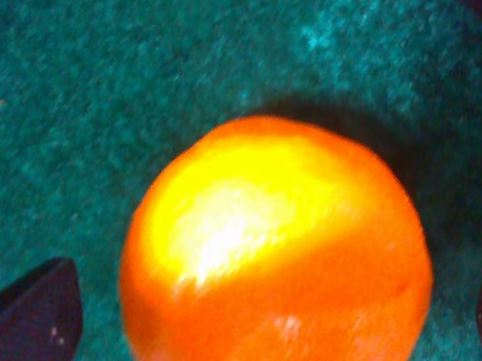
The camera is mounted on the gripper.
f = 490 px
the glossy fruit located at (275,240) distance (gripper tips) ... 3 cm.
